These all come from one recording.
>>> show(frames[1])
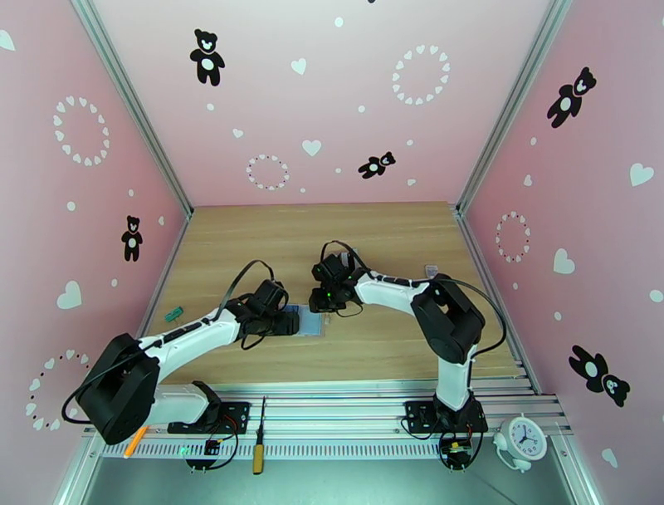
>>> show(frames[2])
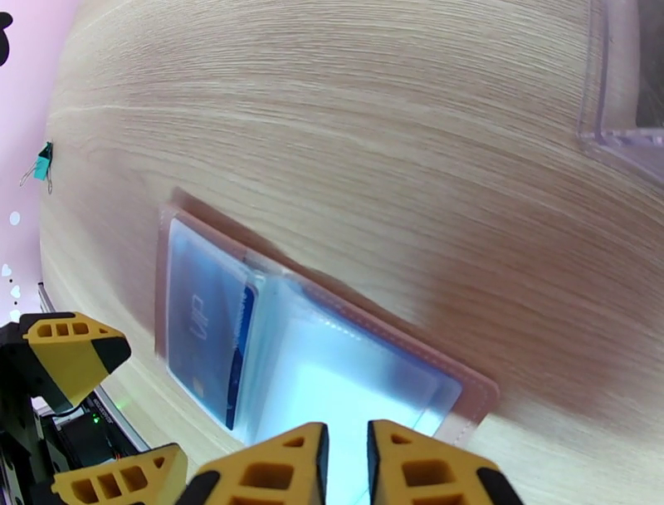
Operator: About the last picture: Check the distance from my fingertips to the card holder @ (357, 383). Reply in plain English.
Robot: Around 2.8 centimeters to the card holder @ (357, 383).
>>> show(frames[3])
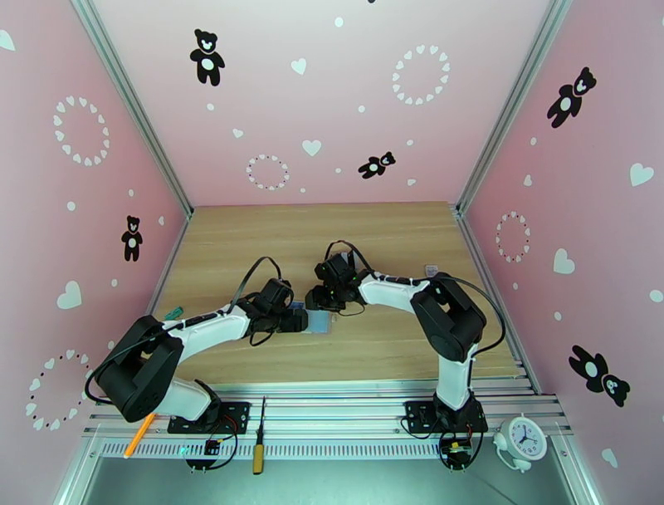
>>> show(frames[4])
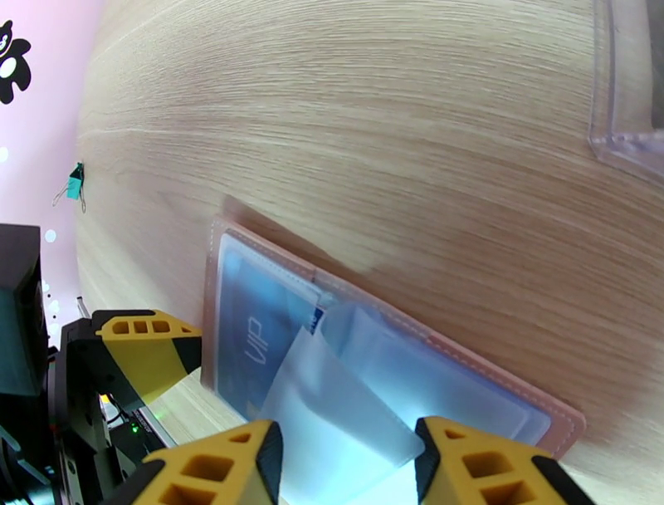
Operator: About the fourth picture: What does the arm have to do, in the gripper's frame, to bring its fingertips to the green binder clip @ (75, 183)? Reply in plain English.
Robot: The move is 33.4 centimeters left, 2.2 centimeters up and 27.3 centimeters forward.
